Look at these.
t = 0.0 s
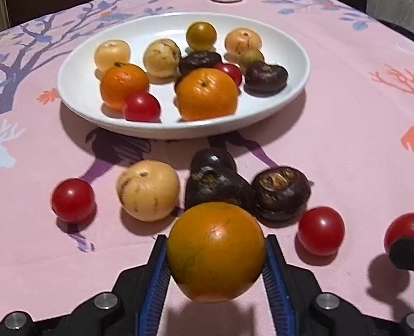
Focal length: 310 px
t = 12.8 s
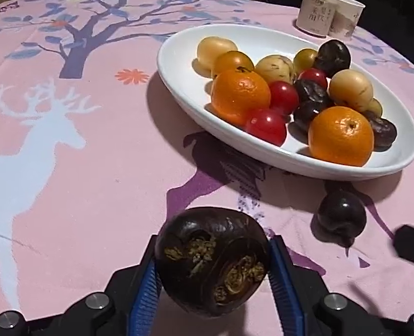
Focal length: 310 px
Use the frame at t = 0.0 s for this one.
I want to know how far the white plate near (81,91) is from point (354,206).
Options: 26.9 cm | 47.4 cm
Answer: 26.9 cm
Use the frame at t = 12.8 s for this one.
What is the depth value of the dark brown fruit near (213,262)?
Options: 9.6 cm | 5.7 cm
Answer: 9.6 cm
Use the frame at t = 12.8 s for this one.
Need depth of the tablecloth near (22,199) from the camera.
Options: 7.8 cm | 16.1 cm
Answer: 16.1 cm
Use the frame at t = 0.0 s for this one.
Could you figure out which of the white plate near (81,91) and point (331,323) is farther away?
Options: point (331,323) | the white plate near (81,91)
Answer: the white plate near (81,91)
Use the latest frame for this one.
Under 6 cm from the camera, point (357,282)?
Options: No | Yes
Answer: No
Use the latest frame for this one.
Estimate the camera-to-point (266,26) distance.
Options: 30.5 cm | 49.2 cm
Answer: 49.2 cm
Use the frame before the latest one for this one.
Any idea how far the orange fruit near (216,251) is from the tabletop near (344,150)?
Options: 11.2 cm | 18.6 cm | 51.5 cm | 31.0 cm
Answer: 18.6 cm
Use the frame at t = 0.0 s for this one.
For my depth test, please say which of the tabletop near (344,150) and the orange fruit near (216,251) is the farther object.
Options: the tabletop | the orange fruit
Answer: the tabletop
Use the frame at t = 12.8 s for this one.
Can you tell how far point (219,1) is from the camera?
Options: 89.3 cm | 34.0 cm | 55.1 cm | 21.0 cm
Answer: 55.1 cm
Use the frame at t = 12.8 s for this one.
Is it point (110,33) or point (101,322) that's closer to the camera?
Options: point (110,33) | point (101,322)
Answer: point (101,322)
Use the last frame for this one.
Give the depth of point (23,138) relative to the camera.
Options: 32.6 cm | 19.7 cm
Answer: 19.7 cm
